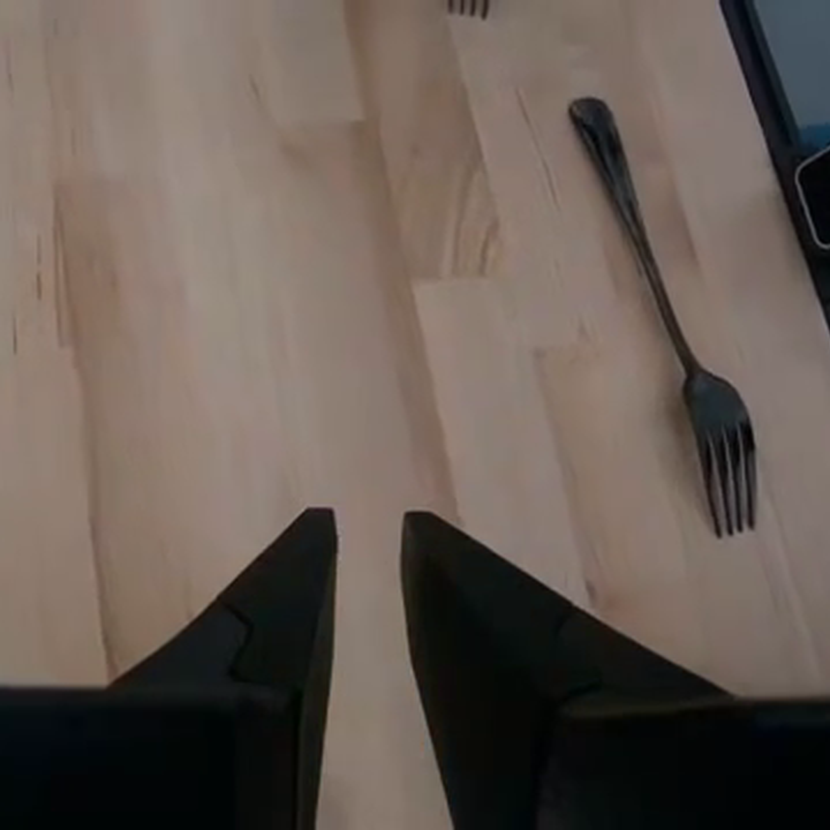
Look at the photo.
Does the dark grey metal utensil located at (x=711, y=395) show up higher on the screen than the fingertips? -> Yes.
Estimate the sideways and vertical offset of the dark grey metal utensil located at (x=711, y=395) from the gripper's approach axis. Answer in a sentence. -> To center the dark grey metal utensil located at (x=711, y=395) on the tool axis, the gripper moves 15.7 cm to the right and 4.1 cm down.
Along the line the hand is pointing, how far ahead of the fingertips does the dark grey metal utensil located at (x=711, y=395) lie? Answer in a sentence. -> Measured along the approach axis, the fingertips are short of the dark grey metal utensil located at (x=711, y=395) by 20.3 cm.
